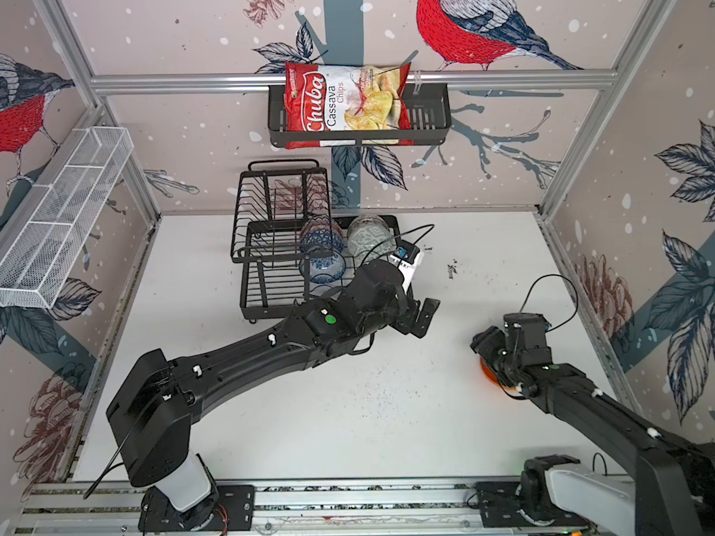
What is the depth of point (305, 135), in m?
0.929
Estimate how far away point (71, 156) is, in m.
0.853
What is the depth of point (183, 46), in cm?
93.2
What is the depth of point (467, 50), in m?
0.950
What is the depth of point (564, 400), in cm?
59.1
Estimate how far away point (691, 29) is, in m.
0.868
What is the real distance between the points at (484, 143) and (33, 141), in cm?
106.3
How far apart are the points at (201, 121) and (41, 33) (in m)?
0.363
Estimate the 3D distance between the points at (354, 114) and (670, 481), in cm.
78.0
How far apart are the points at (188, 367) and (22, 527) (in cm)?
60.2
